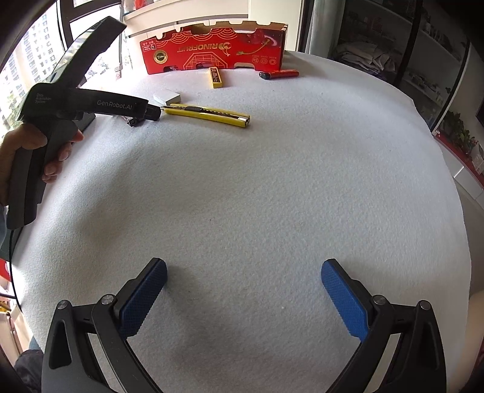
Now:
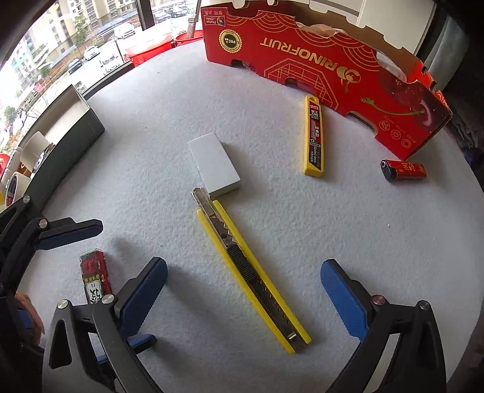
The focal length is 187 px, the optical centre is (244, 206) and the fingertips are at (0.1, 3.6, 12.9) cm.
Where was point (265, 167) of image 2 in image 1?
[193, 92]
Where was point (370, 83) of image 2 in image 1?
[236, 44]
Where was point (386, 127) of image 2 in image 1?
[256, 60]
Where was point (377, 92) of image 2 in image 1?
[242, 45]
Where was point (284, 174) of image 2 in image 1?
[203, 91]
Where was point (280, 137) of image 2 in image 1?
[198, 83]
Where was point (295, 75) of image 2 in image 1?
[200, 60]
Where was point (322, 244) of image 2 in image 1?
[231, 101]
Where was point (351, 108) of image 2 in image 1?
[234, 62]
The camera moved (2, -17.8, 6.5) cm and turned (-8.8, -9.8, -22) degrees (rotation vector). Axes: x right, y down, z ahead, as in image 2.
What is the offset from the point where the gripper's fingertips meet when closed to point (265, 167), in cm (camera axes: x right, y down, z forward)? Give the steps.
Match in image 1: (193, 92)
Lens distortion: too large to triangulate
Depth ≈ 13.7 cm
Right of the camera = (x - centre x) · depth / focal length = (265 - 244) · 13.7 / 187 = 1.5 cm
Down from the camera = (y - centre y) · depth / focal length = (167 - 206) · 13.7 / 187 = -2.9 cm
Offset = (right, down, depth) - fingertips = (1.5, -2.9, 13.7) - (0.1, 3.6, 12.9) = (1.4, -6.5, 0.8) cm
Would closing now pinch that exact spot? no
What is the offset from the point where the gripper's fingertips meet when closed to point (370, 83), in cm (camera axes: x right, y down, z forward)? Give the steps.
Match in image 1: (236, 44)
Lens distortion: too large to triangulate
Depth ≈ 11.0 cm
Right of the camera ≈ 11.3 cm
Down from the camera ≈ -10.9 cm
Offset = (right, down, depth) - fingertips = (11.3, -10.9, 11.0) - (0.1, 3.6, 12.9) = (11.2, -14.5, -1.9) cm
Would closing now pinch that exact spot? no
